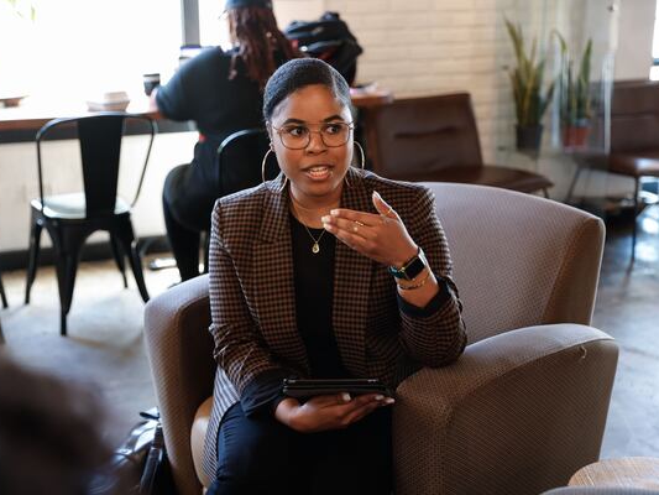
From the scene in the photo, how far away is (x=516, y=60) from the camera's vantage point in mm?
4680

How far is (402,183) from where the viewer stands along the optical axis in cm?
196

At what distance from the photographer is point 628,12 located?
494 centimetres

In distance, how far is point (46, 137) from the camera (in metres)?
4.25

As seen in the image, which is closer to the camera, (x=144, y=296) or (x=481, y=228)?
(x=481, y=228)

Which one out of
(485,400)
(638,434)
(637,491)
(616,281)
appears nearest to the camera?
(637,491)

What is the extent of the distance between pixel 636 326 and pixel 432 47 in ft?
5.84

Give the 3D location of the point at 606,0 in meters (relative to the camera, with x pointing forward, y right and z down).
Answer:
(4.31, 1.31, -1.17)

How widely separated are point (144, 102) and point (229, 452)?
233 centimetres

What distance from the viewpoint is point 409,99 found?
14.2ft

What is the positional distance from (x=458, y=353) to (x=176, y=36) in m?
3.16

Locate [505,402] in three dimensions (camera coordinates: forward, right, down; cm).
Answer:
(175, 34, 30)

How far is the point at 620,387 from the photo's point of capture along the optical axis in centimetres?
311

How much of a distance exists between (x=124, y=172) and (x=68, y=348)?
1.18m

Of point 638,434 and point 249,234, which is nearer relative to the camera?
point 249,234

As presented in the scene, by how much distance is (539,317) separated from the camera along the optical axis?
2004 millimetres

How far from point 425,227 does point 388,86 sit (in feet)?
9.02

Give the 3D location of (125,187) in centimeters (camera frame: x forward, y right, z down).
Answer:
(440, -98, -29)

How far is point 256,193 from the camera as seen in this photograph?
201cm

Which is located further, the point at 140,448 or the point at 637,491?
the point at 140,448

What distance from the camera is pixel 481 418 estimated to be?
1.72 m

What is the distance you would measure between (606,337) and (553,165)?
111 inches

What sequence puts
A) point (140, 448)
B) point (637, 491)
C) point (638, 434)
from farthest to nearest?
point (638, 434) → point (140, 448) → point (637, 491)
